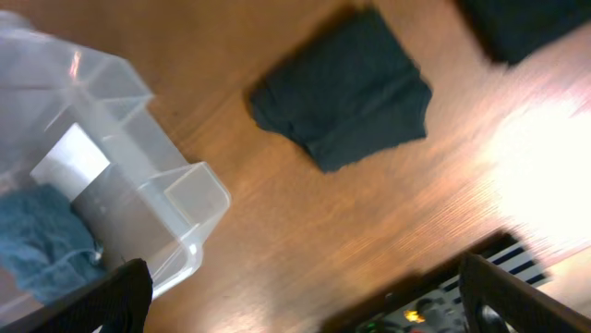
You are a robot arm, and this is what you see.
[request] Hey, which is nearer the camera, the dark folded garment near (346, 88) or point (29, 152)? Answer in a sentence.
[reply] The dark folded garment near (346, 88) is nearer the lens.
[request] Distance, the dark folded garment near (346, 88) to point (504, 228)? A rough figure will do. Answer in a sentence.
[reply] I get 24 centimetres.
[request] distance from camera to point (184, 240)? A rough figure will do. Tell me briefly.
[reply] Somewhere near 26 centimetres.
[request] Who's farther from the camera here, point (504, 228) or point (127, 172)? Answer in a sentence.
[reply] Point (504, 228) sits farther back.
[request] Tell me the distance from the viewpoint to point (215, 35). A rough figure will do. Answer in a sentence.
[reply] It's roughly 35 centimetres from the lens.
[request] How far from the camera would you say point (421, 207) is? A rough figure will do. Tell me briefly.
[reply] Roughly 35 centimetres.
